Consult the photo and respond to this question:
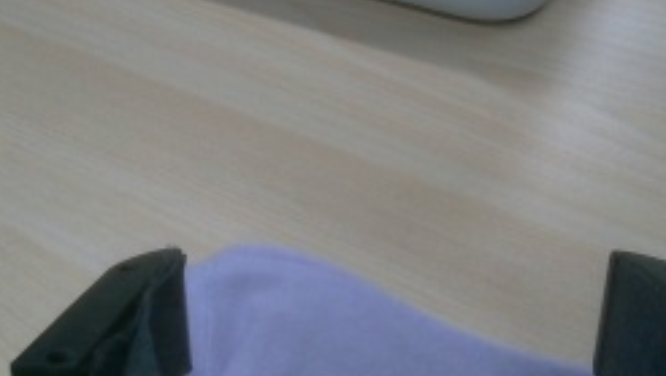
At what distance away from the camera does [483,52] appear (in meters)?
0.241

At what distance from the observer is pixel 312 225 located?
189 millimetres

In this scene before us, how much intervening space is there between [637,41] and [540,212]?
4.04 inches

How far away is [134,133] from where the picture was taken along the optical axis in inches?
8.65

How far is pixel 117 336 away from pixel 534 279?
0.134 metres

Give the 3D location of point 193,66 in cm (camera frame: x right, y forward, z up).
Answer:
(-5.6, 24.3, 4.9)

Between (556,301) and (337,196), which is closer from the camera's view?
(556,301)

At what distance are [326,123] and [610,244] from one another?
0.344 feet

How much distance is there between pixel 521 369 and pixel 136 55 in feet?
0.636

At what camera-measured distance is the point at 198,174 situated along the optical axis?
8.07 inches

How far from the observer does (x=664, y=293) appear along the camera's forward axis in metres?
0.081

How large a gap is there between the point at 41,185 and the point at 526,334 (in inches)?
6.57

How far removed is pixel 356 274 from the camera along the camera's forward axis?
0.171m

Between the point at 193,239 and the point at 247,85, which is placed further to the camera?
the point at 247,85

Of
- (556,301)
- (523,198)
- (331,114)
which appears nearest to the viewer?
(556,301)

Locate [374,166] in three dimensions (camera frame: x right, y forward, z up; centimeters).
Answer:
(1.4, 20.4, 0.7)

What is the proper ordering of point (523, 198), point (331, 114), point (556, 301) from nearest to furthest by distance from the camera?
point (556, 301)
point (523, 198)
point (331, 114)

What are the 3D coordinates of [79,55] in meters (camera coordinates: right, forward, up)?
(-0.106, 0.252, 0.055)

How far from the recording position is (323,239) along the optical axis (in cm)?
18.5

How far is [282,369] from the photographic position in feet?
0.504

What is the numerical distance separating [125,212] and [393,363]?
0.337ft

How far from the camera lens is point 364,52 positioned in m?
0.244

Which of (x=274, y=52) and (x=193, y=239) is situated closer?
(x=193, y=239)
